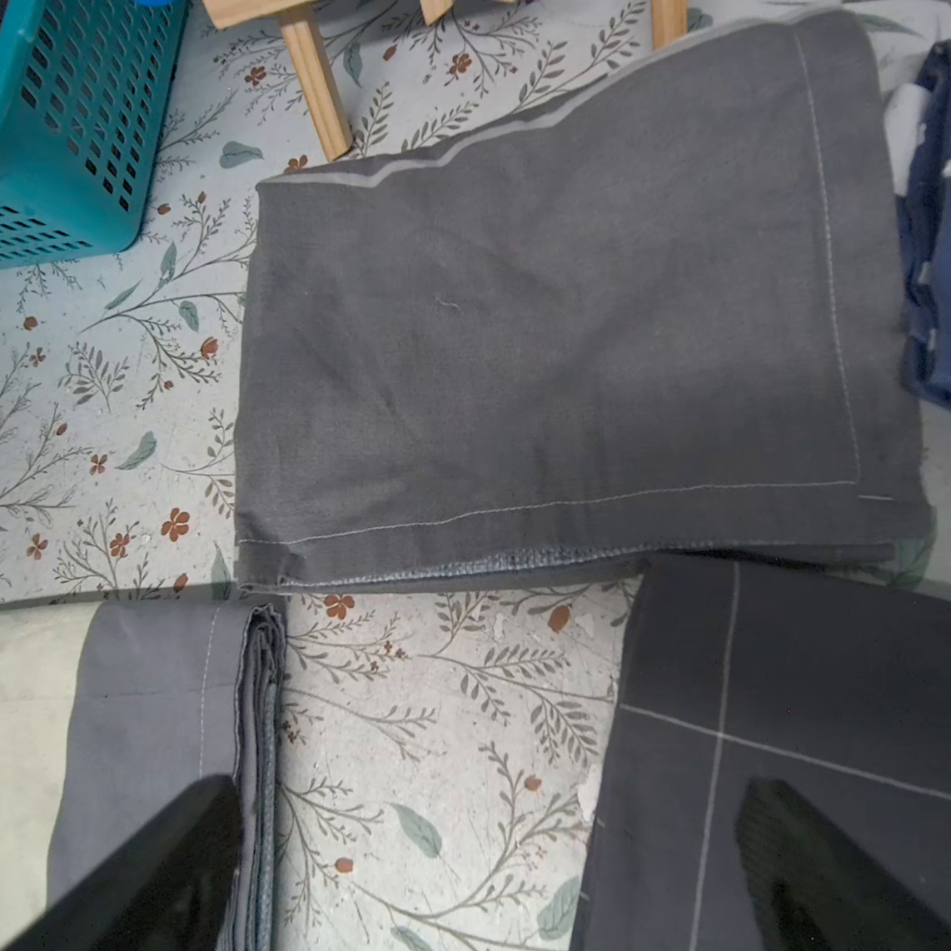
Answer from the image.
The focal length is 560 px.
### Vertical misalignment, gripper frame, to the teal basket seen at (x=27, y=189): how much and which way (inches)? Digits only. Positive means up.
3.5

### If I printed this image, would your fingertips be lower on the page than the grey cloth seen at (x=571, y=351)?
yes

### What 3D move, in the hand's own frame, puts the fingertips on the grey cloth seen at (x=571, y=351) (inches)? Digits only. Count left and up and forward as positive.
[-1.2, 1.2, 6.9]

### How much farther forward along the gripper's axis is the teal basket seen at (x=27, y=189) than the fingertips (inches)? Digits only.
10.2

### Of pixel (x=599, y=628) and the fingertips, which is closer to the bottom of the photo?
the fingertips

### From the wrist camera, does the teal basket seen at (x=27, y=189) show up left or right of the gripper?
left

